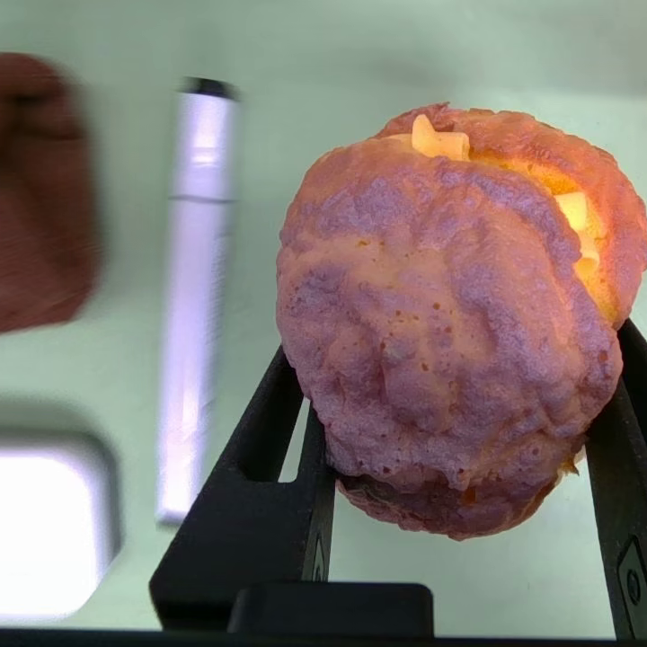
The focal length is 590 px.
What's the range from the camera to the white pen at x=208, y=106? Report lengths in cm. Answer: 17.9 centimetres
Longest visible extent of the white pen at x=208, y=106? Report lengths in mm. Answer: 153 millimetres
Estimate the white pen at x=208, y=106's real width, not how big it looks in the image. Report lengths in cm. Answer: 1.7 centimetres
